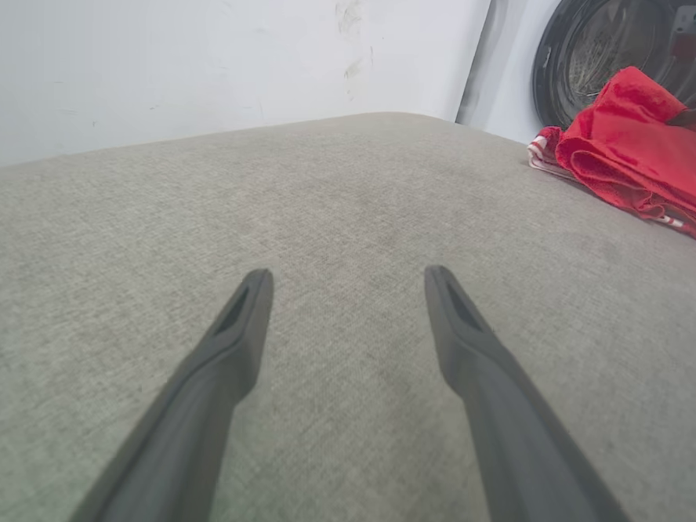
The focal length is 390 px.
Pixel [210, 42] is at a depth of 48 centimeters.
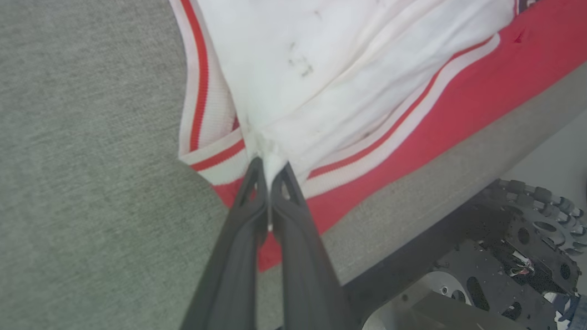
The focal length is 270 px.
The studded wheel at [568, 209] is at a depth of 42 centimeters.
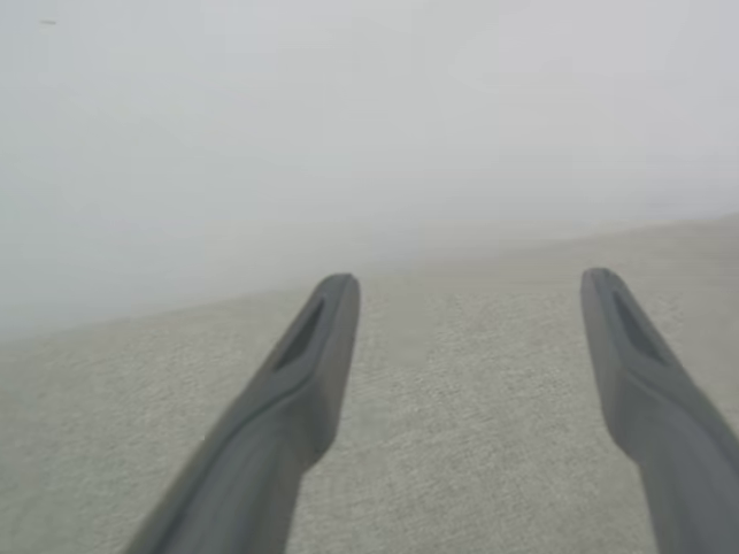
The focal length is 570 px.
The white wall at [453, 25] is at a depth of 50 centimeters.
